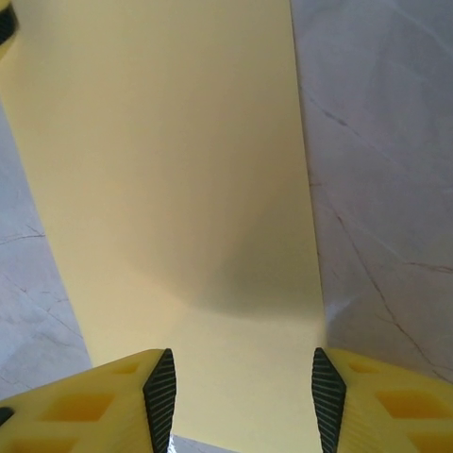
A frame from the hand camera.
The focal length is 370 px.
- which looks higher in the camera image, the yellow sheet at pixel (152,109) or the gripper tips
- the yellow sheet at pixel (152,109)
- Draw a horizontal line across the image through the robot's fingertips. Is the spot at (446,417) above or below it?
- below
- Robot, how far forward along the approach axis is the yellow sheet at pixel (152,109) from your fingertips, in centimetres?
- 2.8 cm
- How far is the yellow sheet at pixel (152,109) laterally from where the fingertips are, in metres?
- 0.023 m to the left
